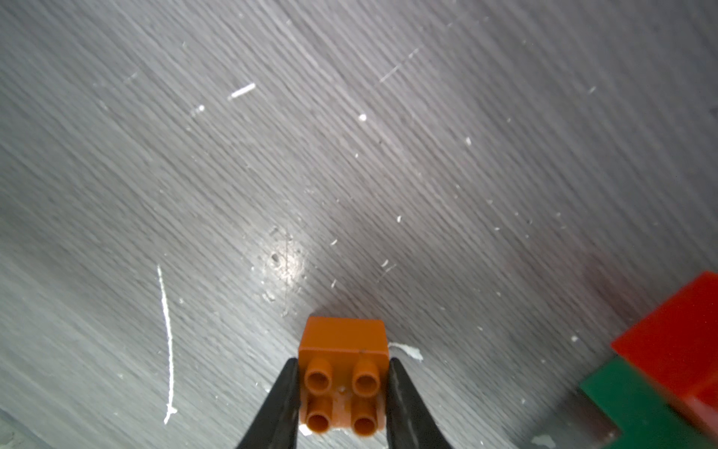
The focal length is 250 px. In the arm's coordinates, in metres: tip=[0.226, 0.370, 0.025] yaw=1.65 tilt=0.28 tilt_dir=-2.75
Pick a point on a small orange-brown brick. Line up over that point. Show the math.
Small orange-brown brick: at (344, 341)
Where the gripper would land: (347, 369)
Error right in the picture ≈ 0.000 m
Error up in the picture ≈ 0.014 m
Picture right, in the arm's axes = (cos(yaw), sin(yaw)) = (cos(1.65), sin(1.65)) = (-0.079, 0.997)
Picture up, in the arm's axes = (-sin(yaw), cos(yaw)) = (-0.997, -0.079)
Move = error right × picture right + error up × picture up = 0.000 × (-0.079, 0.997) + 0.014 × (-0.997, -0.079) = (-0.014, -0.001) m
Goal = tip + move = (0.226, 0.370) + (-0.014, -0.001) = (0.212, 0.369) m
Length of the move = √((-0.014)² + (-0.001)²) = 0.014 m
Lined up before the move (within 0.02 m)? 0.014 < 0.02, so yes
